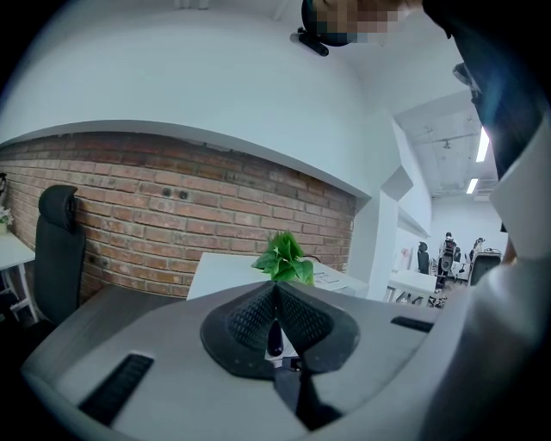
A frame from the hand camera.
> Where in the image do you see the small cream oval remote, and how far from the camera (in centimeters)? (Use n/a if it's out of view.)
n/a
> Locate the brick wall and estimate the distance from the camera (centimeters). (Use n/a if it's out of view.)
(x=173, y=225), 44 cm
